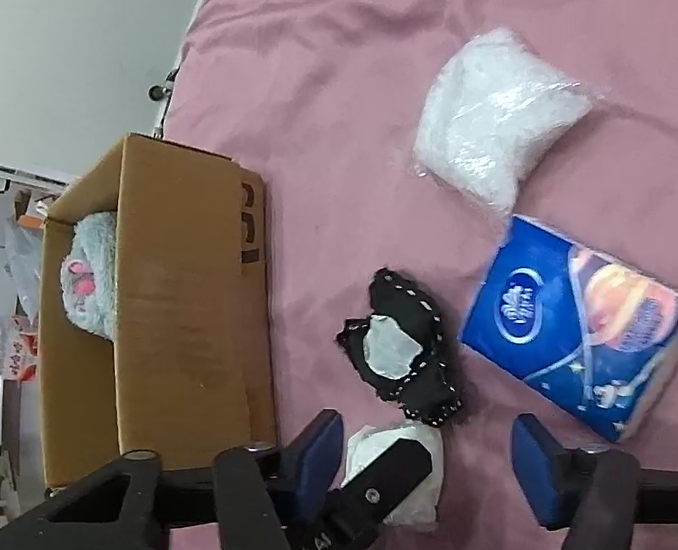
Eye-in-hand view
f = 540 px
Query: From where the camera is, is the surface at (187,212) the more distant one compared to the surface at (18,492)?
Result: no
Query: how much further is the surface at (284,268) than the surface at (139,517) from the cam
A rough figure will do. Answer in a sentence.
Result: That's about 0.23 m.
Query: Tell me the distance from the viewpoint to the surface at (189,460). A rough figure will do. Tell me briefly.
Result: Roughly 0.24 m.
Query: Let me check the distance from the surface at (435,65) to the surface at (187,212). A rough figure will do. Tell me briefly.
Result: About 0.14 m, straight-line.
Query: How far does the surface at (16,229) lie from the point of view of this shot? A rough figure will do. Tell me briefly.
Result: Maybe 1.88 m.
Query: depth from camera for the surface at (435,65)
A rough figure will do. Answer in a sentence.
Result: It's roughly 0.24 m from the lens.
